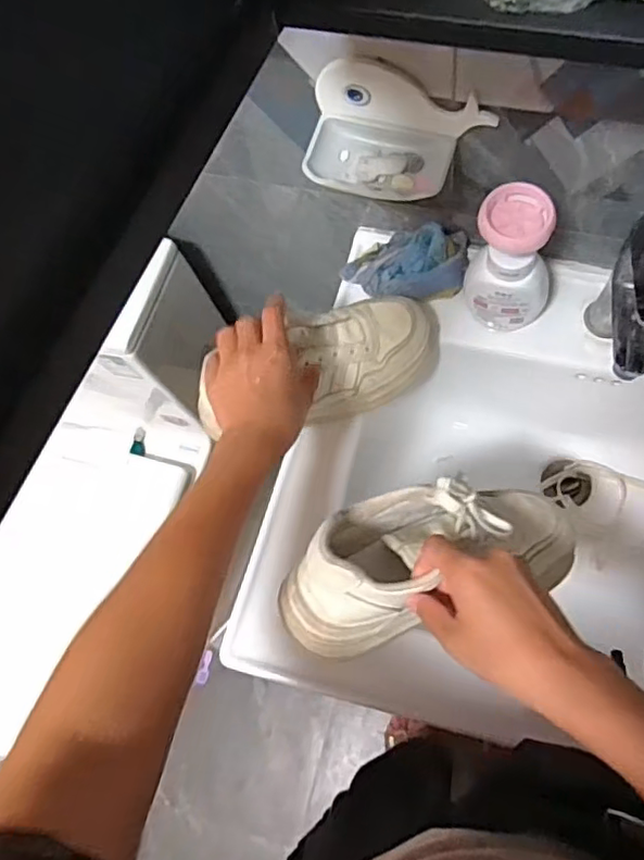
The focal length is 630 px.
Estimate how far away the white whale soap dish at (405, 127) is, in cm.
54.8
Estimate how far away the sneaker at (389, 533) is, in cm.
47.2
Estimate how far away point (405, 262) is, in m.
0.653
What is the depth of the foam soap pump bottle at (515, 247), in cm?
61.0
